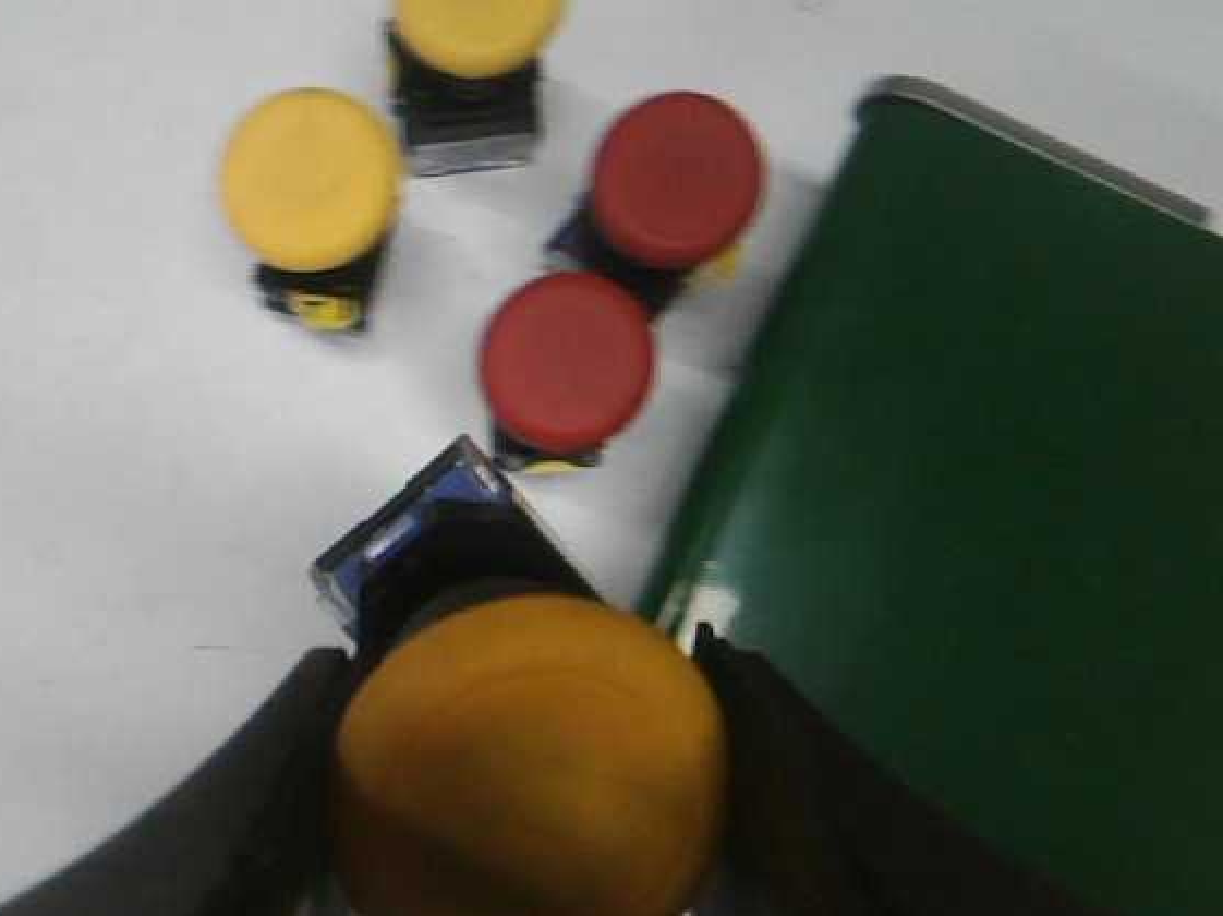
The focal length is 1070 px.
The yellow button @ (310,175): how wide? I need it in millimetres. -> 37 mm
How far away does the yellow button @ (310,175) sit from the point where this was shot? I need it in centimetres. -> 22.3 cm
